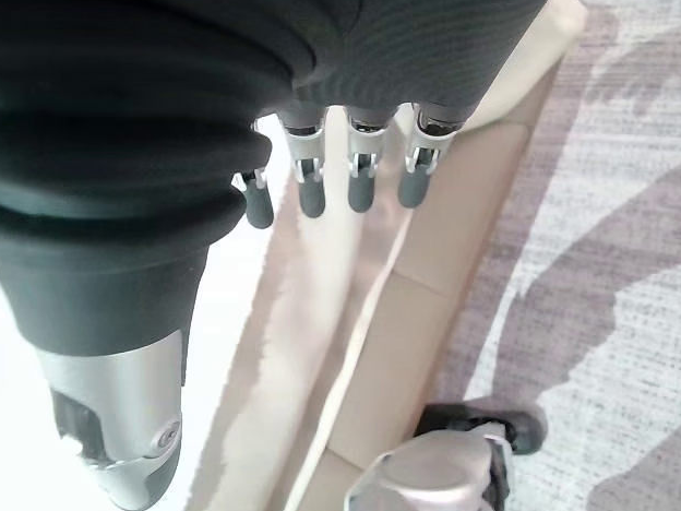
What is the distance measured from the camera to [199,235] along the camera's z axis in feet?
0.21

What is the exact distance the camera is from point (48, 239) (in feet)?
0.15

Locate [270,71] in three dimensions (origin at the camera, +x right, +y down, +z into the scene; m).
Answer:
(-0.014, -0.035, 0.068)

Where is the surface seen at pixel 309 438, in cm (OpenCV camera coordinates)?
(-3.8, 22.3, 41.0)

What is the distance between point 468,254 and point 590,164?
0.38 meters

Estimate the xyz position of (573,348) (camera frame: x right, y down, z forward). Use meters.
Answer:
(0.381, 0.154, 0.578)

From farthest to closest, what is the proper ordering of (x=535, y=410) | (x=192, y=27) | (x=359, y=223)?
1. (x=535, y=410)
2. (x=359, y=223)
3. (x=192, y=27)

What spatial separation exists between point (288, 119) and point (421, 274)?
34.7 centimetres

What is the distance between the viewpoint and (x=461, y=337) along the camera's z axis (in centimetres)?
63.9

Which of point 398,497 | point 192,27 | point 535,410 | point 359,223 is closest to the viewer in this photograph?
point 192,27

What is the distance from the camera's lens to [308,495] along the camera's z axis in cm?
41.5

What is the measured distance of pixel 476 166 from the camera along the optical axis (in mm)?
459

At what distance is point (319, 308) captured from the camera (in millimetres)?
366

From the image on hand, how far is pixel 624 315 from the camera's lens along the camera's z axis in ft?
1.85

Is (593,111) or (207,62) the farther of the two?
(593,111)

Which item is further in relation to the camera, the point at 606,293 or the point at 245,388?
the point at 606,293

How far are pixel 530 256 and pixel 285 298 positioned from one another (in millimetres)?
505

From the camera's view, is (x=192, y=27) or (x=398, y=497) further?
(x=398, y=497)

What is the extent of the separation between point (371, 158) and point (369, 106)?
0.163 feet

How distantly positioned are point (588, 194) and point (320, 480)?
63.9 cm

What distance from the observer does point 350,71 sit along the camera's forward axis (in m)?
0.09

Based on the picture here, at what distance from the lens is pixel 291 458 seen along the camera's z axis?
39.7 centimetres

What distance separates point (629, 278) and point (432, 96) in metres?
0.65
